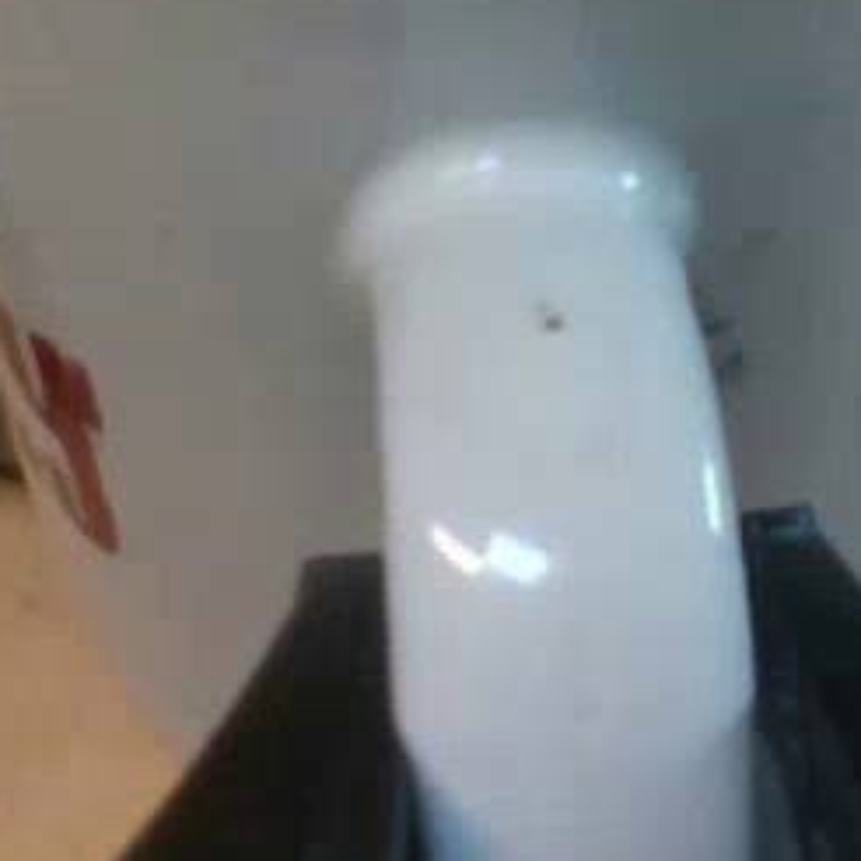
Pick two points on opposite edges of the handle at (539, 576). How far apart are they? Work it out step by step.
True size ≈ 1.6 cm
Edge pixels: (390, 592), (735, 556)
Apparent size = √((735 − 390)² + (592 − 556)²) = 347 px
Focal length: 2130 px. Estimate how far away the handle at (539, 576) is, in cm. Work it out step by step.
Depth = focal length × true size ÷ apparent size = 2130 × 1.6 ÷ 347 = 9.8 cm
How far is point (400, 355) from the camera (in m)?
0.103
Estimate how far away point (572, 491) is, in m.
0.096
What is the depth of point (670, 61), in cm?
11.5
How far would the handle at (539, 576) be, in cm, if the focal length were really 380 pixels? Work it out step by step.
Depth = focal length × true size ÷ apparent size = 380 × 1.6 ÷ 347 = 1.8 cm
